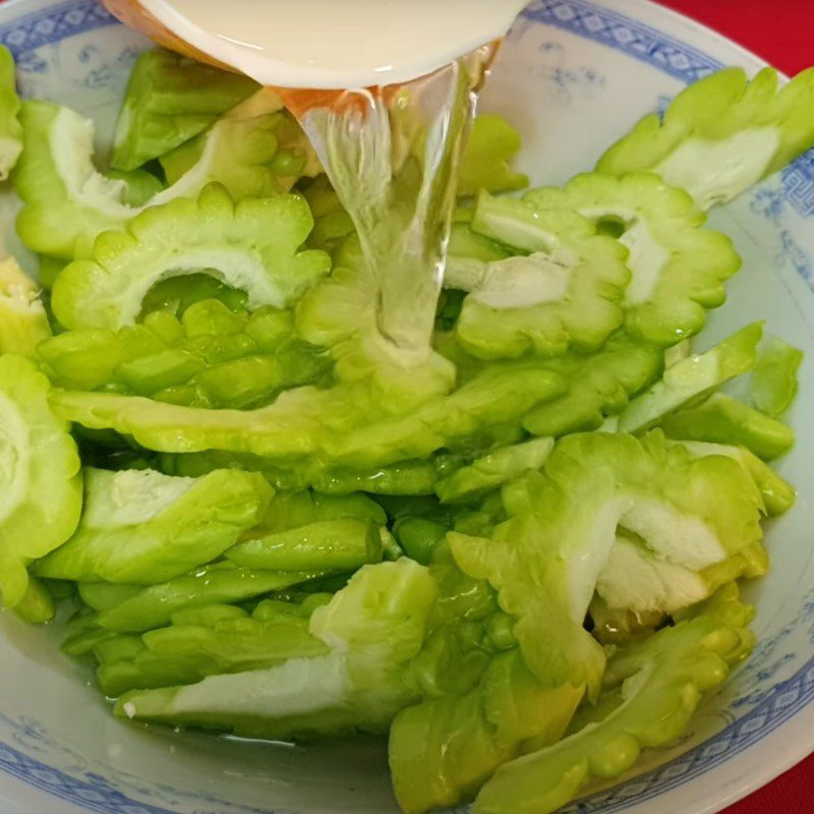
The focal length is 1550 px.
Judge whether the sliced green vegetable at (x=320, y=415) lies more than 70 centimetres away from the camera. No.
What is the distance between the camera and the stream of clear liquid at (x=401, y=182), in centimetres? 30.9 centimetres.
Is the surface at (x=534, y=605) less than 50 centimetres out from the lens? Yes.
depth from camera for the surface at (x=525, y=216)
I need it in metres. 0.324 metres.
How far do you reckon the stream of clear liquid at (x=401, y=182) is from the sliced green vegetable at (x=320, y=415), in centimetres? 5.3 centimetres.
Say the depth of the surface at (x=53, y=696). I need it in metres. 0.280 metres.
